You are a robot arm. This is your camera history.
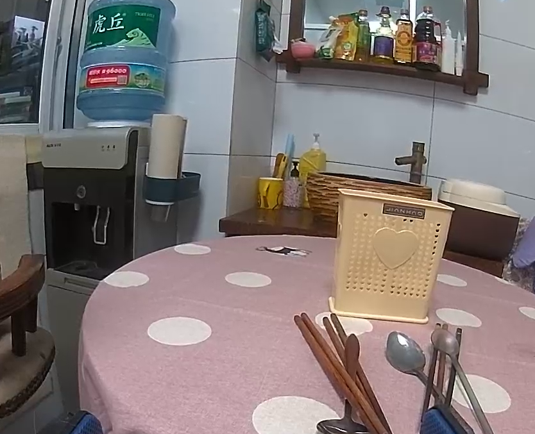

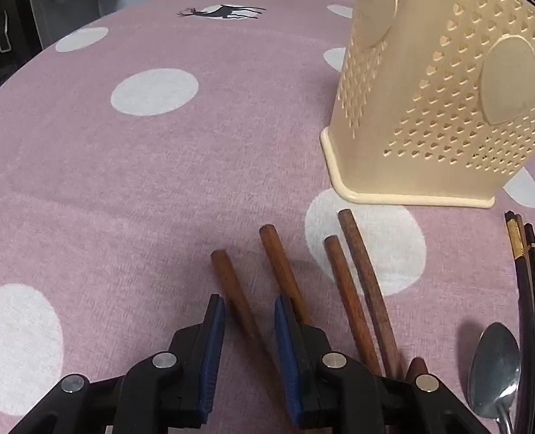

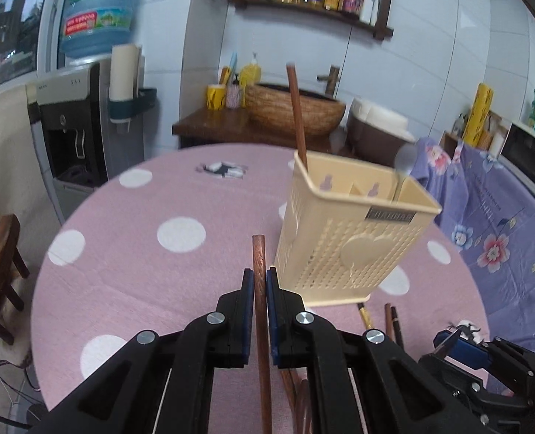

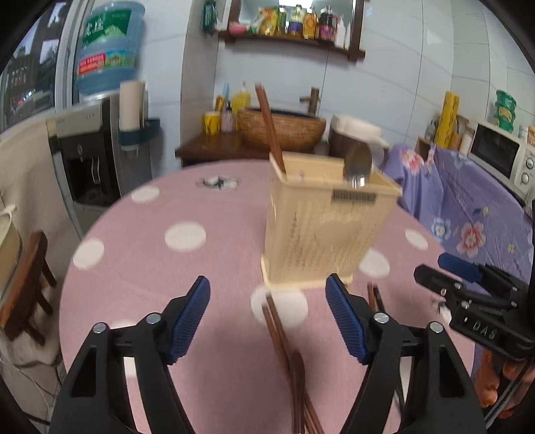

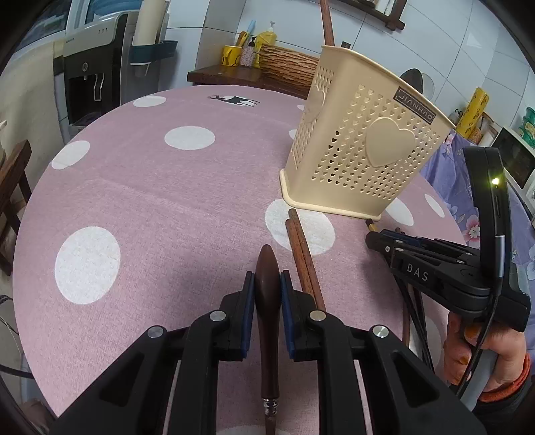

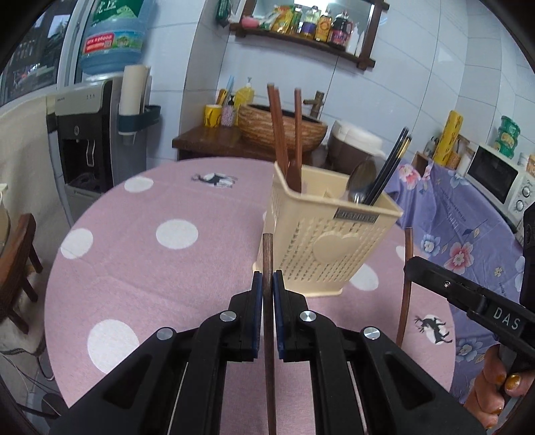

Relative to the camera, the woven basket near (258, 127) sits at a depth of 26.8 inches.
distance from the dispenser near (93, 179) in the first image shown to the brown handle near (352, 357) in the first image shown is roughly 33.4 inches
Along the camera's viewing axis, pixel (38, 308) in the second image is 4.5 inches out.
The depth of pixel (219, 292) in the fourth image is 9.6 inches.
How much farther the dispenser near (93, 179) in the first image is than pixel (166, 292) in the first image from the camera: 17.4 inches.
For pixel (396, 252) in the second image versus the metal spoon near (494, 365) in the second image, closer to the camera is the metal spoon near (494, 365) in the second image.
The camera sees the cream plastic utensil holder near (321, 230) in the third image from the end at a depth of 8.0 inches.
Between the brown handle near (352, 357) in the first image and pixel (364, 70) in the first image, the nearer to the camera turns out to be the brown handle near (352, 357) in the first image.
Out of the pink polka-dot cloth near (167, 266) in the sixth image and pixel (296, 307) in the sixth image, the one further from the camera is the pink polka-dot cloth near (167, 266) in the sixth image.
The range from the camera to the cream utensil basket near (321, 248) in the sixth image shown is 8.0 inches.
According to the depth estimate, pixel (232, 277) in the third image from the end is 10.5 inches from the camera.
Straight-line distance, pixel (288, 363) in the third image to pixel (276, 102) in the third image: 27.6 inches.
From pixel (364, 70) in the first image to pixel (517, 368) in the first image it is 48.1 inches.
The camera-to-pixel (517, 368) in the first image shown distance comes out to 14.2 inches.
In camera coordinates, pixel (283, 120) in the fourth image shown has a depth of 25.6 inches.
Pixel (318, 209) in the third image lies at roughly 6.0 inches from the camera.
